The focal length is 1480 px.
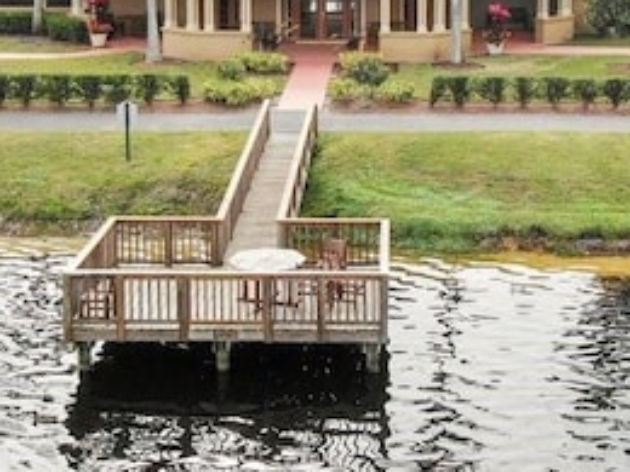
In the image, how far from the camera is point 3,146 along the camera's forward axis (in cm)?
3594

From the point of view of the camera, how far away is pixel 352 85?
136 feet

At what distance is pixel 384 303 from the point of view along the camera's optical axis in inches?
883

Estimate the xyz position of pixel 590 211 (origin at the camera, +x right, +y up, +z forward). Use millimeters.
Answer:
(5941, 530, 32072)

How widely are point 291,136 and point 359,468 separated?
683 inches

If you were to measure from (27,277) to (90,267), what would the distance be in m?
4.42

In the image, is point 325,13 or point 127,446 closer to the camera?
point 127,446

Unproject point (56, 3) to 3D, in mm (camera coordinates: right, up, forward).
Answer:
(-11181, 10067, 63483)

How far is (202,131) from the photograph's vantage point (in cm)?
3719

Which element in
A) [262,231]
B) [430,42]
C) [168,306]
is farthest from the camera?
[430,42]

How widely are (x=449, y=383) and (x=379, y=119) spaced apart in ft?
56.9

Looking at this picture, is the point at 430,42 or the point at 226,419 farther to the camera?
the point at 430,42

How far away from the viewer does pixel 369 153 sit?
35.5m

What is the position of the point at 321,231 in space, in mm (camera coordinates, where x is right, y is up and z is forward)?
(110, 93, 27116)

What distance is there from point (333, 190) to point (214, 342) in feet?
36.8

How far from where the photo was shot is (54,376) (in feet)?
74.7

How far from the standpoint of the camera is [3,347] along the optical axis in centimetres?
2395

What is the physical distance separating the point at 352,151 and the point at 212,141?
11.4ft

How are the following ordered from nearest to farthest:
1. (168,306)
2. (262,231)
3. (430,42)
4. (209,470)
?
(209,470), (168,306), (262,231), (430,42)

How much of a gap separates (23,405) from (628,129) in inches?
819

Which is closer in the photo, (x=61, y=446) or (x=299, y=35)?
(x=61, y=446)

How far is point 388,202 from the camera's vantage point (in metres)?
32.7

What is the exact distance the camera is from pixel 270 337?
22389 millimetres
